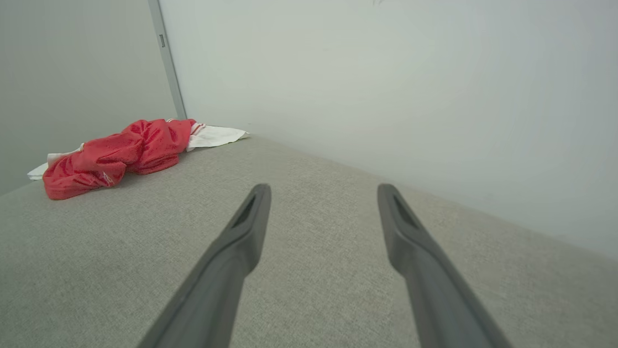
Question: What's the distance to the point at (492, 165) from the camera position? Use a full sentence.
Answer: The point at (492, 165) lies at roughly 46.3 cm from the camera.

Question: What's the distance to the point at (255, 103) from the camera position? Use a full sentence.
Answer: The point at (255, 103) lies at roughly 76.8 cm from the camera.

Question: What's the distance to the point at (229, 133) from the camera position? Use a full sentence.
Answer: The point at (229, 133) lies at roughly 56.3 cm from the camera.

